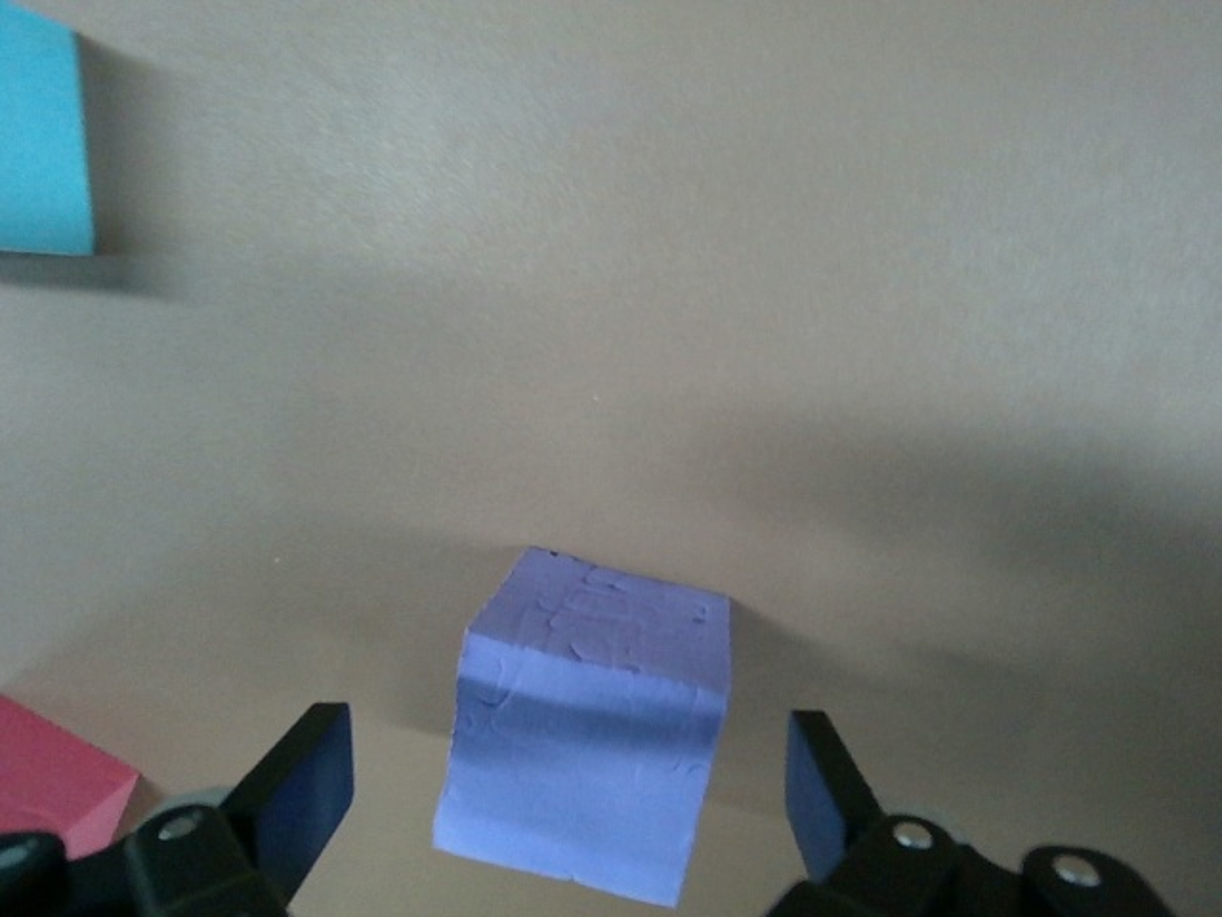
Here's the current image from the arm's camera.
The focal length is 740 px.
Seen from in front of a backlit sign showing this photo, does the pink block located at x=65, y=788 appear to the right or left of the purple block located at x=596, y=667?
left
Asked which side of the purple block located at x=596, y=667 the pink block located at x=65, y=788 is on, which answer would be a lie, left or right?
right
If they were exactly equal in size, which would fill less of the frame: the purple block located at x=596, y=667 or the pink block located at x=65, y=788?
the pink block
